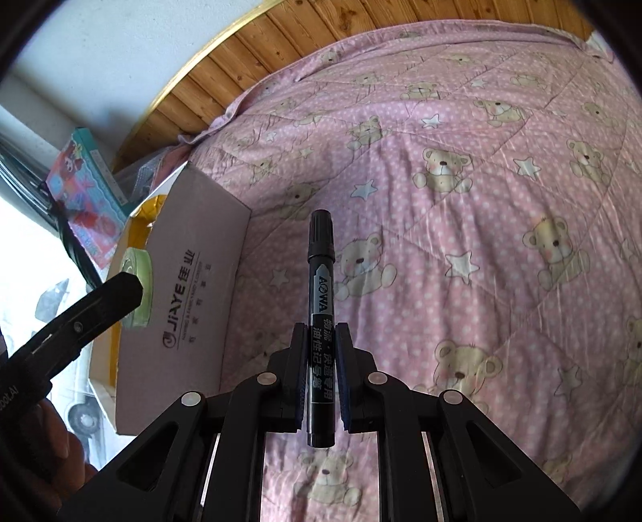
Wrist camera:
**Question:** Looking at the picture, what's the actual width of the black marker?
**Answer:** About 12 mm

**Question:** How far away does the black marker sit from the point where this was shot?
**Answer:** About 140 mm

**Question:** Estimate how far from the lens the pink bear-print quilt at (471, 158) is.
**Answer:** About 192 mm

